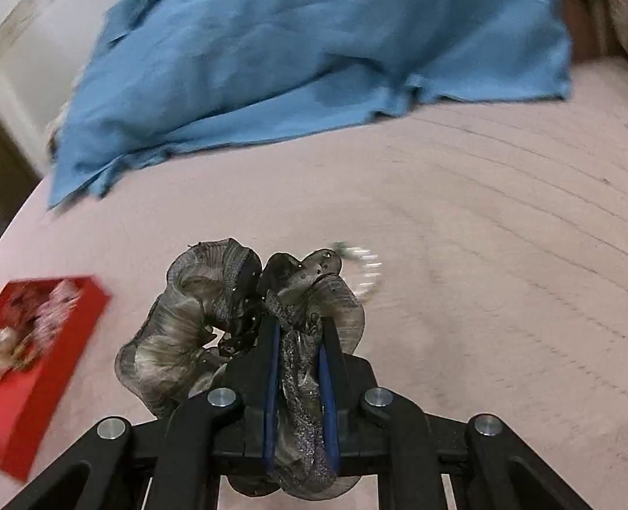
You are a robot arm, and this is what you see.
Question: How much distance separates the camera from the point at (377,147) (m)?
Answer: The point at (377,147) appears at a camera distance of 0.384 metres.

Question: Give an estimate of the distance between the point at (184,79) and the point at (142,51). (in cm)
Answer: The distance separating the point at (184,79) and the point at (142,51) is roughly 18.5 centimetres.

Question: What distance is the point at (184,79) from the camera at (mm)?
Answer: The point at (184,79) appears at a camera distance of 485 millimetres.

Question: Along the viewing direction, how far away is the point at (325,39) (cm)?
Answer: Measured from the camera, the point at (325,39) is 41.6 centimetres away.

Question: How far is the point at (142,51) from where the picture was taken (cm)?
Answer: Measured from the camera, the point at (142,51) is 55.1 centimetres away.

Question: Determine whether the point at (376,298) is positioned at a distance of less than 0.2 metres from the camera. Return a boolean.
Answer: false

